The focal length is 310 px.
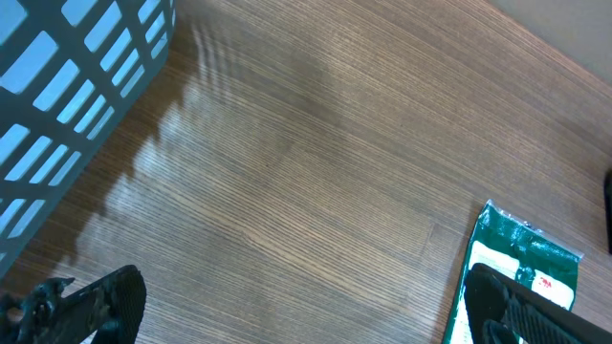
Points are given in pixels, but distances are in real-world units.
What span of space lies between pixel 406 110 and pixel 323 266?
181 mm

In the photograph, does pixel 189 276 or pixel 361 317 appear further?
pixel 361 317

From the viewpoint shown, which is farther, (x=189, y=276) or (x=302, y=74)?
(x=302, y=74)

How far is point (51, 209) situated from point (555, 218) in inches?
19.16

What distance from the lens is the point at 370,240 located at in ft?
0.962

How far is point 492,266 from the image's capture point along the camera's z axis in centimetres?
30.8

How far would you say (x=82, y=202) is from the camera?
0.242 metres

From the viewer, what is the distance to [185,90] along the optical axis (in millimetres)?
276

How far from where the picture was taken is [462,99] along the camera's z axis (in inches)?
13.62

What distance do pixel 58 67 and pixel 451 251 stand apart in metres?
0.336

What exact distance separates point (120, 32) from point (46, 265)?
18.2 cm

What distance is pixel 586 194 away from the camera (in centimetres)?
36.6

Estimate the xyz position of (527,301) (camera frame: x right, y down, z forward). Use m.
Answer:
(0.049, 0.029, 0.068)

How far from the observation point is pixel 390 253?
0.296 m

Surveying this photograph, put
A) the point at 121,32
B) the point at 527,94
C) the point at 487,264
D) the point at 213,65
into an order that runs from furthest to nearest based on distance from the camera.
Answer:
the point at 527,94
the point at 487,264
the point at 213,65
the point at 121,32

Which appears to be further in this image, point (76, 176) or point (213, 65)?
point (213, 65)

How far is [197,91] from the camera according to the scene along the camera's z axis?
27.8 centimetres

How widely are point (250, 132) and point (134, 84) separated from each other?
0.098 meters

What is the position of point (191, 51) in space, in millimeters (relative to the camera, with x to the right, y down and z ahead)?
(-106, -112, 283)

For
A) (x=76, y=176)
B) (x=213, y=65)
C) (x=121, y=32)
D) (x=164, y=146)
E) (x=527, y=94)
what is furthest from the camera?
(x=527, y=94)

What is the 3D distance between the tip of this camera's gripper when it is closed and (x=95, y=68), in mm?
165

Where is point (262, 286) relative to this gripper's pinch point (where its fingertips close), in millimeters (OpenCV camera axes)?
(-37, 63, 169)

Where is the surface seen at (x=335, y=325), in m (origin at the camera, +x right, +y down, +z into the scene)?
(0.025, 0.135, 0.273)

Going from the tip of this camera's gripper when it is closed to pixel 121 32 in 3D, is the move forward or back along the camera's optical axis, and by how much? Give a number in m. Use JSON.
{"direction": "forward", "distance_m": 0.080}

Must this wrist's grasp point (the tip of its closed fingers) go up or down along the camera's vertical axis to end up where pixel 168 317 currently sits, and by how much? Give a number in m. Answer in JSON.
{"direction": "down", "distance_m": 0.081}

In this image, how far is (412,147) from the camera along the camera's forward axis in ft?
1.052

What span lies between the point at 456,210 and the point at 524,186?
0.317 feet
